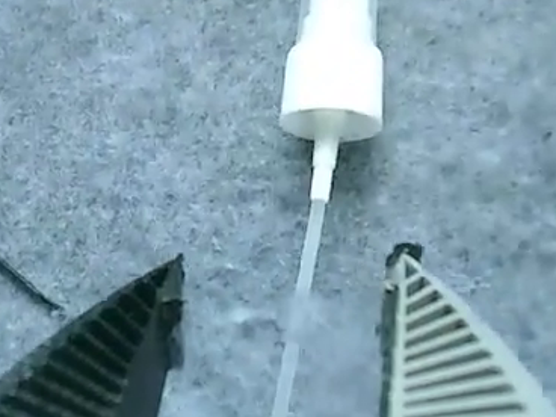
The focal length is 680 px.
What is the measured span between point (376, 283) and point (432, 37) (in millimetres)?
59

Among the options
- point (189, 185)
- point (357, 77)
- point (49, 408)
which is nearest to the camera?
point (49, 408)

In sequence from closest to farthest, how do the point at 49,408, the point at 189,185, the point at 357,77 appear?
the point at 49,408
the point at 357,77
the point at 189,185

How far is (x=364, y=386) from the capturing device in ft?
0.510

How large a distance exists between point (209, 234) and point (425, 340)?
7.3 centimetres

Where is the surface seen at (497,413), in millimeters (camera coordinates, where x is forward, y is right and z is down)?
(93, 28, 26)

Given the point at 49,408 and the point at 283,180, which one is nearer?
the point at 49,408

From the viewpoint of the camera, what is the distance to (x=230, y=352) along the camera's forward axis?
163 mm

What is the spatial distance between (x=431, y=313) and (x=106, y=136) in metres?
0.103

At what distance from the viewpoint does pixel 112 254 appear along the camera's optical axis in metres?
0.174

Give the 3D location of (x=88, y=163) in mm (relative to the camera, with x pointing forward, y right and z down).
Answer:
(180, -51, -12)

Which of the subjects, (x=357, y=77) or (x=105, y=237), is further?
(x=105, y=237)

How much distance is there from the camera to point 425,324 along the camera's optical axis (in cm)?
11.3

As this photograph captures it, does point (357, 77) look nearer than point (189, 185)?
Yes

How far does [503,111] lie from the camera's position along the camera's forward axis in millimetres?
158

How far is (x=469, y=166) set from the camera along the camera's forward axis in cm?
15.8

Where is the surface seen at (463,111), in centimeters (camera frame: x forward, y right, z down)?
(16.0, 4.2, -2.2)

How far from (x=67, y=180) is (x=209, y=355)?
6.2 centimetres

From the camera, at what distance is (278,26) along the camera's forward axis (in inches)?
6.87

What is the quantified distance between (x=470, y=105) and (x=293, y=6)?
0.166ft

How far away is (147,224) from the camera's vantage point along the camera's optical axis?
17.4 cm

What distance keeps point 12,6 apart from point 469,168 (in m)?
0.137

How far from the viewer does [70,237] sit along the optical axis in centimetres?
17.8
